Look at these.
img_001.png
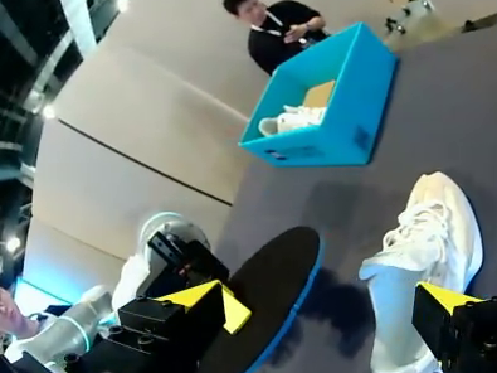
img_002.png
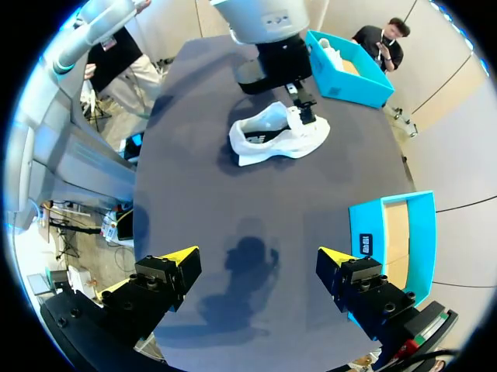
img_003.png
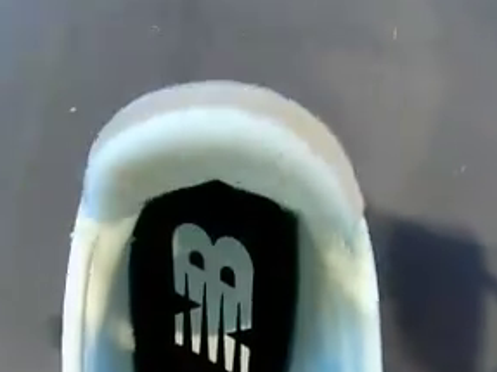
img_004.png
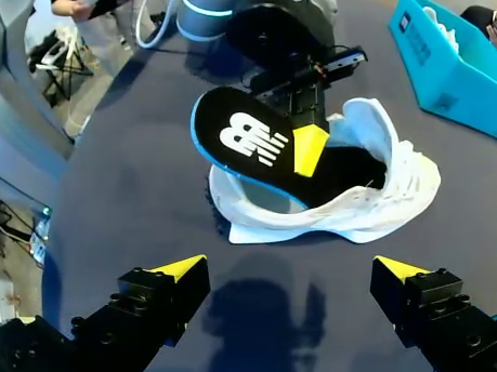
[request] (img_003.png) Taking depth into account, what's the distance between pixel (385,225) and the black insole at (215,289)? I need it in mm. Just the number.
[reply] 97
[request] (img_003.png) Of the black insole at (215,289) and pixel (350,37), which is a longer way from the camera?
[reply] pixel (350,37)
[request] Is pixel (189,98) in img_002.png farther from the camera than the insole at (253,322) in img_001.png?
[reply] yes
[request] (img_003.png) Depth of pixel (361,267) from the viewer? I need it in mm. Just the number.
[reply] 83
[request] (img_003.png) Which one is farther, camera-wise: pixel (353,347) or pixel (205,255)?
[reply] pixel (205,255)
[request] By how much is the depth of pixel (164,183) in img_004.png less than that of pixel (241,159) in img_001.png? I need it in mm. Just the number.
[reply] 1610
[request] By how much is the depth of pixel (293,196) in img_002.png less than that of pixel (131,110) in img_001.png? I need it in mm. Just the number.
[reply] 1140
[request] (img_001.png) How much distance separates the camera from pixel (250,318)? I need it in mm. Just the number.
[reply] 170
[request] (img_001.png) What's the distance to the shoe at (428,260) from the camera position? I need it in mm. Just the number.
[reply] 198
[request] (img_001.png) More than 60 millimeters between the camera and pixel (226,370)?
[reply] yes
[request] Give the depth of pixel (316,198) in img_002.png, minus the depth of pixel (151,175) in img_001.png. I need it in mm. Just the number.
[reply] -1190
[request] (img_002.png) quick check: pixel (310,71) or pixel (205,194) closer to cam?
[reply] pixel (310,71)
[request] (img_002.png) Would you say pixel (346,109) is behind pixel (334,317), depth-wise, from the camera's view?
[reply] yes
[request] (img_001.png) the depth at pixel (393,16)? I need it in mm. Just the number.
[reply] 1804
